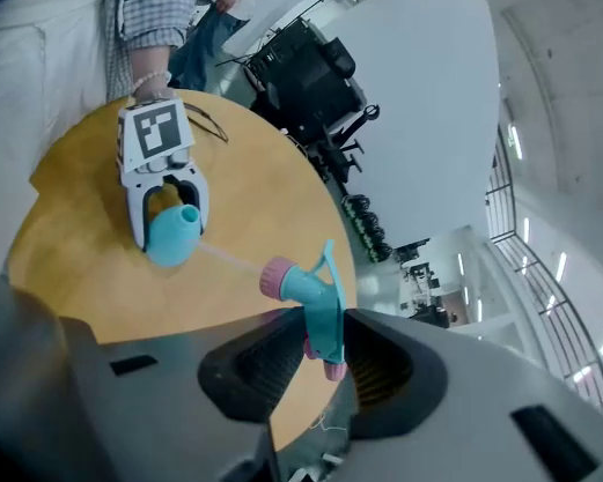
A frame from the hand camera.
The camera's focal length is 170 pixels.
Operator: Where in the image can you see a bottle?
Robot: (174, 234)
